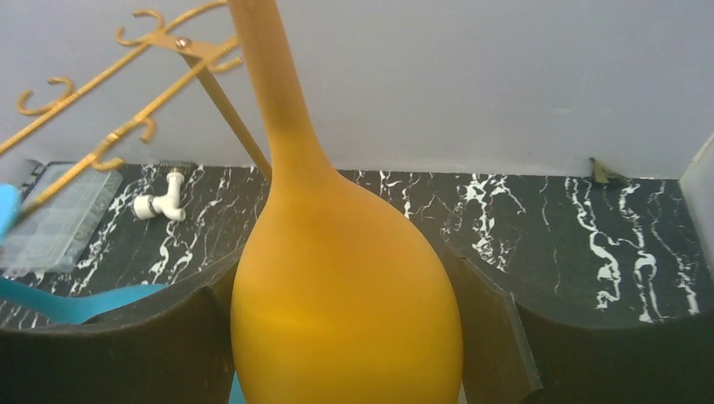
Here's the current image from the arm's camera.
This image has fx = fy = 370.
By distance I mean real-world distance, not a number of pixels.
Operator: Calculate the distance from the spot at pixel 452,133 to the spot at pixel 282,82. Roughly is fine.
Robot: The straight-line distance between the spot at pixel 452,133 and the spot at pixel 282,82 is 46cm.
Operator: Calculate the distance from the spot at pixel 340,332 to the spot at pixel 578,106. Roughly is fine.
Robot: The straight-line distance between the spot at pixel 340,332 and the spot at pixel 578,106 is 45cm.
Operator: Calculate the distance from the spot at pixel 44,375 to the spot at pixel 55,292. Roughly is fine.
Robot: The straight-line distance between the spot at pixel 44,375 and the spot at pixel 55,292 is 67cm.
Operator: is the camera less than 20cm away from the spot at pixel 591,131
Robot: No.
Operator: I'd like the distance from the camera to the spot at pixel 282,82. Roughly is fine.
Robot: Along the camera's viewing axis, the spot at pixel 282,82 is 7cm out.
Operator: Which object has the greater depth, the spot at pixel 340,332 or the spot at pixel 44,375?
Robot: Comparing the spot at pixel 340,332 with the spot at pixel 44,375, the object at greater depth is the spot at pixel 340,332.
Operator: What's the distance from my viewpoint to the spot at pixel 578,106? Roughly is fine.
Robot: Measured from the camera, the spot at pixel 578,106 is 42cm away.
